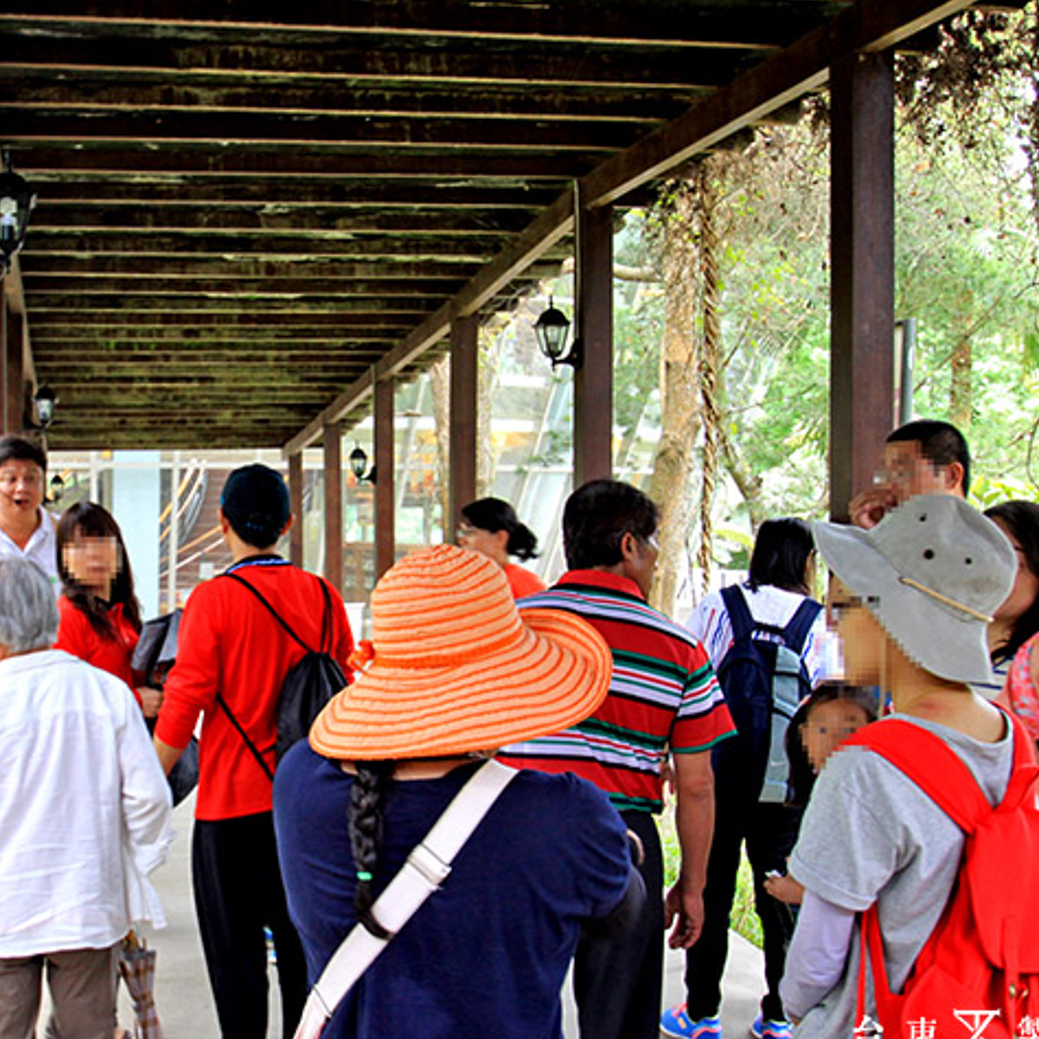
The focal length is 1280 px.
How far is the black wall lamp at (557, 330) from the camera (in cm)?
729.3
